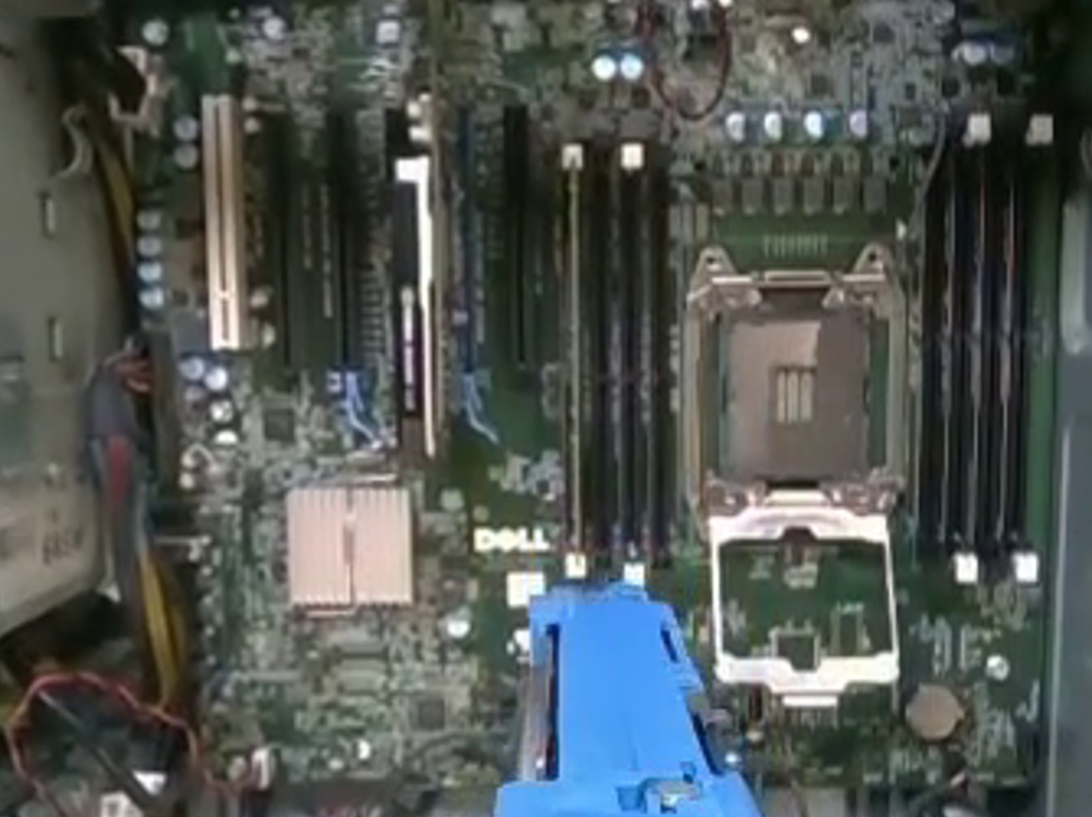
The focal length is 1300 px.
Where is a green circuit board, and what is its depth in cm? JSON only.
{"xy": [377, 540], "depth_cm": 46.2}
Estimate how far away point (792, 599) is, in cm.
46.8
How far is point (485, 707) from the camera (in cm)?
47.7
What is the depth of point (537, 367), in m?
0.458
